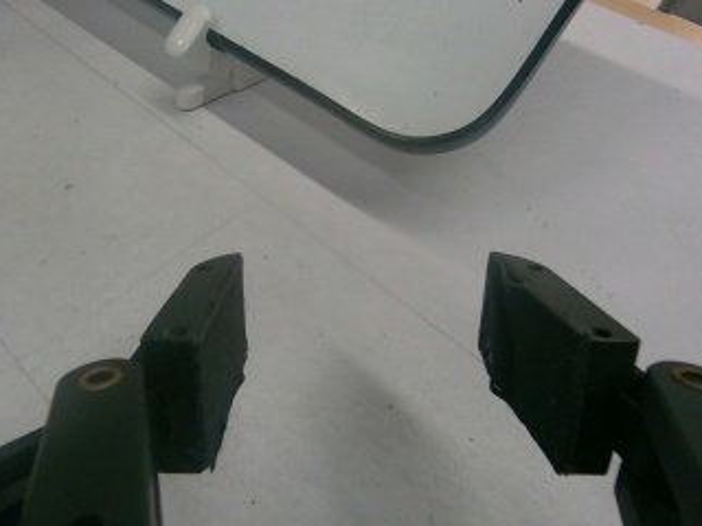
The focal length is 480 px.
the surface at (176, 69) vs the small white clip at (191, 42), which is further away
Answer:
the surface at (176, 69)
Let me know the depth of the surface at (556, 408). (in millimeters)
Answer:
77 mm
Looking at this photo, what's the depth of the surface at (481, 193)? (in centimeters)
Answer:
19.5 cm
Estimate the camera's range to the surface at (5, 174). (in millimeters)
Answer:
162 mm
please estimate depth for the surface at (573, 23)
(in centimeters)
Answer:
30.8 cm
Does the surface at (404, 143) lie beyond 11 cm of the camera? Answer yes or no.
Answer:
yes
